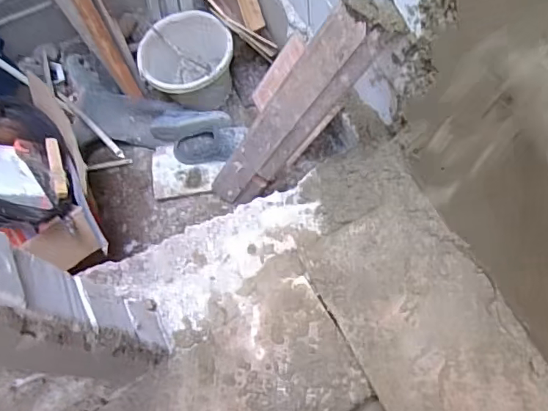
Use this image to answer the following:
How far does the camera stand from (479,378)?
1.068 m

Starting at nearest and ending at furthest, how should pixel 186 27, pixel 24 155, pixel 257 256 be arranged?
pixel 257 256, pixel 24 155, pixel 186 27

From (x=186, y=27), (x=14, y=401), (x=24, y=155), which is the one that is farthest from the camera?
(x=186, y=27)

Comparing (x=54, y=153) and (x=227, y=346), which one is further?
(x=54, y=153)

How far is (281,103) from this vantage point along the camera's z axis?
3.870 ft

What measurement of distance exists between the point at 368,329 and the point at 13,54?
1.519 meters

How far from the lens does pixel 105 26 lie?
4.725 feet

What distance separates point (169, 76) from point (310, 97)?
67.5 cm

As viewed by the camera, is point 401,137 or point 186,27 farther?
point 186,27

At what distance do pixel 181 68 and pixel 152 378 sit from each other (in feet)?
3.179

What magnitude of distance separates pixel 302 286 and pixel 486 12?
2.299ft

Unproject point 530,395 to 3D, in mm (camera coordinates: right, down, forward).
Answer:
(527, 389, 1052)

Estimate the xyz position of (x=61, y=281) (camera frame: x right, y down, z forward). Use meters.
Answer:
(-0.325, 0.116, 0.778)

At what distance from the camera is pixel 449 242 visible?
1.167m

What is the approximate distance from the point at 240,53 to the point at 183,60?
0.605ft

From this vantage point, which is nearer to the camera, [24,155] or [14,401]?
[14,401]

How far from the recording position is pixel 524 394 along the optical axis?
105.5 cm

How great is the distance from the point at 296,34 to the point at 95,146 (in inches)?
28.46

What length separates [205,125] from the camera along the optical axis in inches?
61.09

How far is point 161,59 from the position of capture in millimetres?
1604

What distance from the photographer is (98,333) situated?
32.46 inches

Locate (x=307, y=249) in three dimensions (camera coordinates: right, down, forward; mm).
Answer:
(79, 105, 1223)

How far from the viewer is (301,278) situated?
3.924ft
